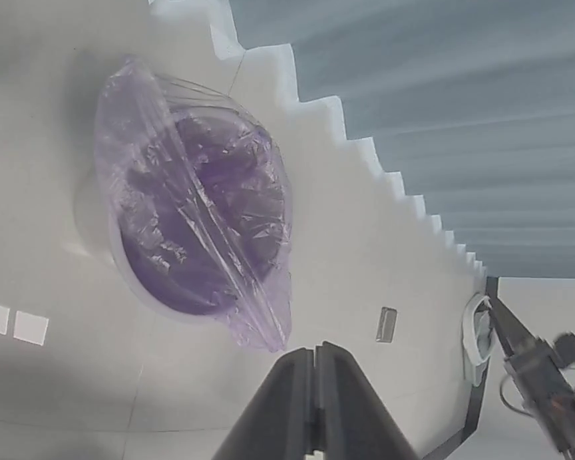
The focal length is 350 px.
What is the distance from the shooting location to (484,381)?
2.015m

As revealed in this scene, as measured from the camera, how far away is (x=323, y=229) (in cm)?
88.2

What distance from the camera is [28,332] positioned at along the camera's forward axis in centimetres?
41.8

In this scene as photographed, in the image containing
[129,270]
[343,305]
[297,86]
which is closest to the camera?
[129,270]

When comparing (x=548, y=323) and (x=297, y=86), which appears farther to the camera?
(x=548, y=323)

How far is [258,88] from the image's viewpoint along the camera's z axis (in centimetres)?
70.7

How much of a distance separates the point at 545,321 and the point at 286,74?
2.283 metres

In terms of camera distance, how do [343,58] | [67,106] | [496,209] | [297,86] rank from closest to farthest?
[67,106] < [343,58] < [297,86] < [496,209]

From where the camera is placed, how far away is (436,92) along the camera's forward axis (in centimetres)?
70.2

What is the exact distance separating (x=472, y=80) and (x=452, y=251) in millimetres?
1192

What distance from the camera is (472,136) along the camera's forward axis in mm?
805

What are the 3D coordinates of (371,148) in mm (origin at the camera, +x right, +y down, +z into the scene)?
(268, -254, 1052)

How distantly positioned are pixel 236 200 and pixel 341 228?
0.559 meters

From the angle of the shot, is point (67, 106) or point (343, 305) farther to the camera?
point (343, 305)

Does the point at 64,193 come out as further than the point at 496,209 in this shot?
No

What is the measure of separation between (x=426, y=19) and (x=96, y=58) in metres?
0.566

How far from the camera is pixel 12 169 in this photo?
39.2 centimetres

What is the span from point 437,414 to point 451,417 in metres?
0.299

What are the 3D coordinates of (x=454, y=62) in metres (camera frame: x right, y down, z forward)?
(0.289, -0.280, 0.505)

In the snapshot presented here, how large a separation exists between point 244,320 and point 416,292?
1.104 meters

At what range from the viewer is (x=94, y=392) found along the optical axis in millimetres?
486

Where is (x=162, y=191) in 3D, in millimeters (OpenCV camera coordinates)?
(-121, -35, 321)

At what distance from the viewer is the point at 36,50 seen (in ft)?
1.279
